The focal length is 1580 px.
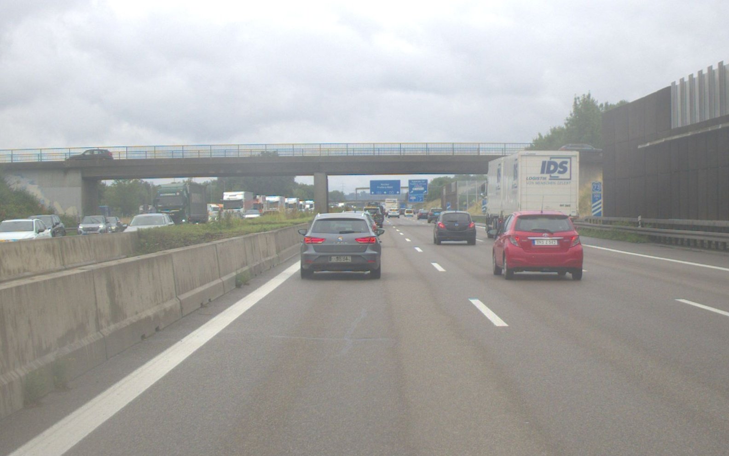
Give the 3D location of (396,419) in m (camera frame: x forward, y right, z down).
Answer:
(11.31, 0.23, 1.37)

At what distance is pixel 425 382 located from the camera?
45.3ft

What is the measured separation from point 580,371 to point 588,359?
3.83ft

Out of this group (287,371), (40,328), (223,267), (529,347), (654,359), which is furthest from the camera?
(223,267)

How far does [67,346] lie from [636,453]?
213 inches

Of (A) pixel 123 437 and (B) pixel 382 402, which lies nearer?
(A) pixel 123 437

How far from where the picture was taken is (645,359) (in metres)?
15.8

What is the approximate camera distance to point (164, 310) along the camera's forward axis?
1876 cm

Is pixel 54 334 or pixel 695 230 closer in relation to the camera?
pixel 54 334

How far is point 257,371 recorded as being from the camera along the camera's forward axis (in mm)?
14329

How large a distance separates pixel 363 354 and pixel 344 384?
236 centimetres

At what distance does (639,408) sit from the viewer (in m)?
12.0

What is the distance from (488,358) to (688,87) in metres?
59.1

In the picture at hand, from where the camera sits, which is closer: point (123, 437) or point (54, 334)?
point (123, 437)

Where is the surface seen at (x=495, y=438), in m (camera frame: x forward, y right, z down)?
(10.47, 0.87, 1.39)

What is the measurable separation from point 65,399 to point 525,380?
4.08 meters

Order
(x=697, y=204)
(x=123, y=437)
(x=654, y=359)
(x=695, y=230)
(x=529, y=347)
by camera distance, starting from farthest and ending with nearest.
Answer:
(x=697, y=204) → (x=695, y=230) → (x=529, y=347) → (x=654, y=359) → (x=123, y=437)

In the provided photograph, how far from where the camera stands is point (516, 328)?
19720 mm

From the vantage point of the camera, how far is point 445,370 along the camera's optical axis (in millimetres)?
14838

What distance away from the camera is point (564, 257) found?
32.1m

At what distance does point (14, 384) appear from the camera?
36.8 ft

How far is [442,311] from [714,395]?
33.6ft

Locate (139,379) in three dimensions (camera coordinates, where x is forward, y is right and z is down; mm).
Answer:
(13866, -1977, 1321)
